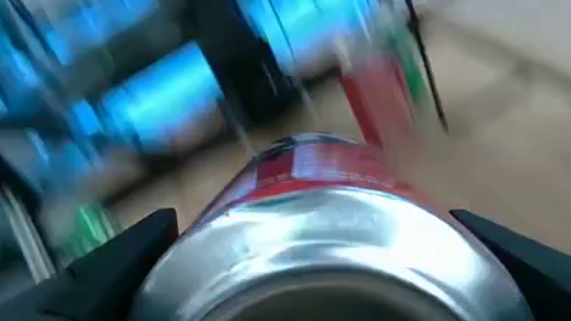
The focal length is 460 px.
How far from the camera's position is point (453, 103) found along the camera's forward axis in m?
0.533

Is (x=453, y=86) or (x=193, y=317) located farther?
(x=453, y=86)

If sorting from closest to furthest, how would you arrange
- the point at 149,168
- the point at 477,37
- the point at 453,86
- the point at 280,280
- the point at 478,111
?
1. the point at 280,280
2. the point at 478,111
3. the point at 453,86
4. the point at 477,37
5. the point at 149,168

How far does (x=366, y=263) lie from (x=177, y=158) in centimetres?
63.8

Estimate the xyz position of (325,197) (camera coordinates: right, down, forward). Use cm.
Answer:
(0.6, 0.6, 7.3)

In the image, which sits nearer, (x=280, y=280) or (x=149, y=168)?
(x=280, y=280)

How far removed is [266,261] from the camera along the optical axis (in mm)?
68

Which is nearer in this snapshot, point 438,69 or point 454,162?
point 454,162

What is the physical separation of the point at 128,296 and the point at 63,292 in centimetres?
1.2

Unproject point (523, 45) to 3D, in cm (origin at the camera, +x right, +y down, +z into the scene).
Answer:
(29.4, -14.2, 56.1)

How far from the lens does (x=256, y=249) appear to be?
6.9 cm

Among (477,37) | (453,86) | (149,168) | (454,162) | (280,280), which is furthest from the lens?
(149,168)

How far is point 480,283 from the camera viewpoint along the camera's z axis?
0.066 m

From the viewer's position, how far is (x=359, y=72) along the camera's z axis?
1.536 ft

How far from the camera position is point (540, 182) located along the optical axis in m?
0.407

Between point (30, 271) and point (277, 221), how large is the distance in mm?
632

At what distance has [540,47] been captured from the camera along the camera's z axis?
1.795 ft

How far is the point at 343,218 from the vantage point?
0.230ft

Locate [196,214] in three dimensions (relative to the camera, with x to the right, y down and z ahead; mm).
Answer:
(-114, 69, 580)

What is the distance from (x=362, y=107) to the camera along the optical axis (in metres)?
0.488

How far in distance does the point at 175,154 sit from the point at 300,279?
636 millimetres
